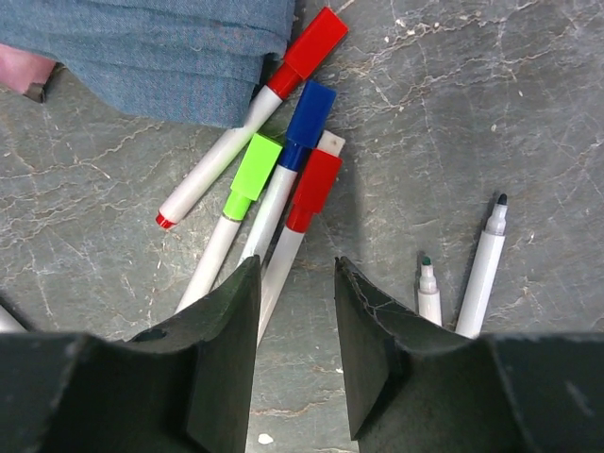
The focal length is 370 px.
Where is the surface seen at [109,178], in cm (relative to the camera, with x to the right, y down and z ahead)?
(-8.2, -2.1, 15.6)

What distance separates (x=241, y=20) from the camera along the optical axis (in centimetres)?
11.5

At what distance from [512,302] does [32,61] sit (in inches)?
8.64

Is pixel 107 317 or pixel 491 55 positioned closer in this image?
pixel 491 55

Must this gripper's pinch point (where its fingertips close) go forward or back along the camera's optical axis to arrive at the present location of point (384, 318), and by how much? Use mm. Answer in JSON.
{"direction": "back", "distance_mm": 63}

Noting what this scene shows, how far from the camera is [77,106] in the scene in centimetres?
14.9

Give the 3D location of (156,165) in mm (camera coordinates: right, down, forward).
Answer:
(-61, -26, 154)

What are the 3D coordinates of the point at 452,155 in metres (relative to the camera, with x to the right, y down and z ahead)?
(0.061, -0.029, 0.149)

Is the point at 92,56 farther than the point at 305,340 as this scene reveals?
No

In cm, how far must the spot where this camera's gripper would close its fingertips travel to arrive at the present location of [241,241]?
2.9

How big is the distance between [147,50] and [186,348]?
3.97 inches

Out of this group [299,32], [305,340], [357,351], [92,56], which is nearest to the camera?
[357,351]

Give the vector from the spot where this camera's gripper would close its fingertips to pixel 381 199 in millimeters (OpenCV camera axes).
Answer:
(35, -29, 5)

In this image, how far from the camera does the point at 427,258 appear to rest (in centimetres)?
15.7

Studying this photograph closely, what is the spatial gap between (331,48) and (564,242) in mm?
126

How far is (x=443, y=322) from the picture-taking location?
0.17 metres

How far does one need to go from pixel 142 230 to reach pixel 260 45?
0.09 m

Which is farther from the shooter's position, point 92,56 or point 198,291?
point 198,291

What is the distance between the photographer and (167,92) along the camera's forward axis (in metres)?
0.12

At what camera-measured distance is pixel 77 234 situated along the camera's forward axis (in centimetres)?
16.2

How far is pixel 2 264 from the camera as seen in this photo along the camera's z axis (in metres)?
0.17

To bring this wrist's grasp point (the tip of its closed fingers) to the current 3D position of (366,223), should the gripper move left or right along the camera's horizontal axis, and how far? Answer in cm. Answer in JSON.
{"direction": "right", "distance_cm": 2.9}

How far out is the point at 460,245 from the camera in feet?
0.52

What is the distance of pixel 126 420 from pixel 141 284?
136 mm

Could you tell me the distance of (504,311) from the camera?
0.540ft

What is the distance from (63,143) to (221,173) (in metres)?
0.07

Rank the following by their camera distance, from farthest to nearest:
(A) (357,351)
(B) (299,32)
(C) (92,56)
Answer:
1. (B) (299,32)
2. (C) (92,56)
3. (A) (357,351)
